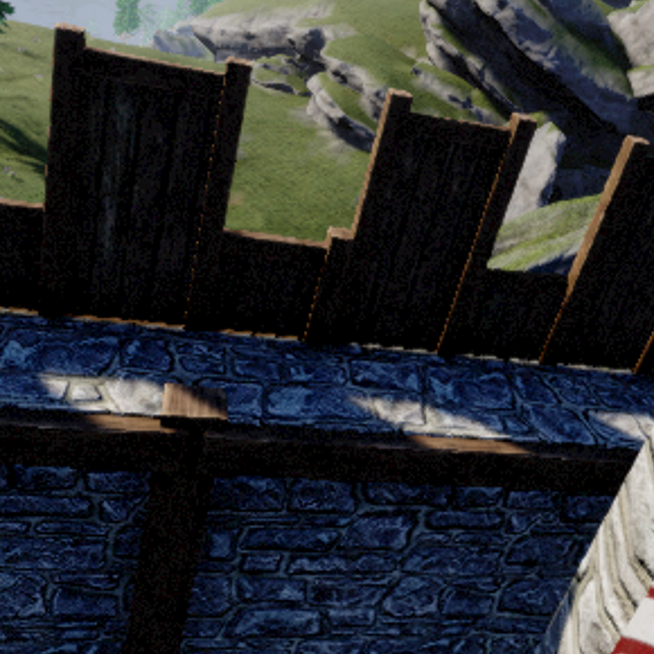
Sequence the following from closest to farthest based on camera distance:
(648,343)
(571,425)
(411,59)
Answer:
(571,425), (648,343), (411,59)

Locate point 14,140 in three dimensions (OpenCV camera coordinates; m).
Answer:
(-16.80, -10.31, 39.03)

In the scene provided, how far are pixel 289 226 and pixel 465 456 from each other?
38.3m

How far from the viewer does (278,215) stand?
141 ft

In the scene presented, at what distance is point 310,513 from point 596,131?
52.0 metres

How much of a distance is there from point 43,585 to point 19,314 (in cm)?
189

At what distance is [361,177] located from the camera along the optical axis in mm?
47181

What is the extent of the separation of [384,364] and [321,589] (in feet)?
5.90

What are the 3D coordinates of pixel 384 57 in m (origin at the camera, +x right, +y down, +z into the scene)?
(4.43, -20.55, 52.15)

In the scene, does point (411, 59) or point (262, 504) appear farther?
point (411, 59)

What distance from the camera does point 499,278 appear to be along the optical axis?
5.61 meters

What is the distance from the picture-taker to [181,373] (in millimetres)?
5078

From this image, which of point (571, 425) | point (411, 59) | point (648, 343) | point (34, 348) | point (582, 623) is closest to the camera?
point (582, 623)

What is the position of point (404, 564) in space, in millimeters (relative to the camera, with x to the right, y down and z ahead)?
(626, 1795, 5868)

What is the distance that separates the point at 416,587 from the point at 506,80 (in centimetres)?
5032

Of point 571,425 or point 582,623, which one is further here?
point 571,425

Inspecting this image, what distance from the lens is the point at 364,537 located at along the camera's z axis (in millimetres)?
5625

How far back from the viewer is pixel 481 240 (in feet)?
17.6

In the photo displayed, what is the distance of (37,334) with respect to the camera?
5090 millimetres

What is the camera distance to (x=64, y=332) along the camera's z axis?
5.17 metres

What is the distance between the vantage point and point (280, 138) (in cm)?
4971

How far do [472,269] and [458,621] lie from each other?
119 inches

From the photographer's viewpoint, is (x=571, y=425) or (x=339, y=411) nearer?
(x=339, y=411)
